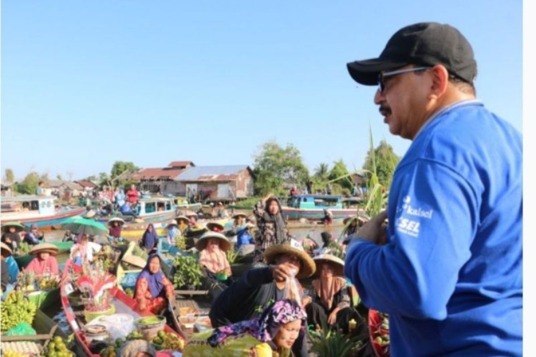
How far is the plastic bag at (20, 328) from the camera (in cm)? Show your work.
Endpoints: (4, 332), (36, 332)
Physical size ≈ 37.4 cm
Size in the image = 36 - 4 = 32 px
Focal length ≈ 460 px
Distance = focal length × physical size / size in the image = 460 × 37.4 / 32 = 537.6 cm
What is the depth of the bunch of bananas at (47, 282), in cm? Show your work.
Endpoints: (37, 284), (59, 282)
Physical size ≈ 37.0 cm
Size in the image = √((59 - 37)² + (284 - 282)²) = 22 px
Distance = focal length × physical size / size in the image = 460 × 37.0 / 22 = 773.6 cm
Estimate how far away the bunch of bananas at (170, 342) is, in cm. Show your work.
Endpoints: (152, 340), (185, 343)
Physical size ≈ 32.8 cm
Size in the image = √((185 - 152)² + (343 - 340)²) = 33 px
Distance = focal length × physical size / size in the image = 460 × 32.8 / 33 = 457.2 cm
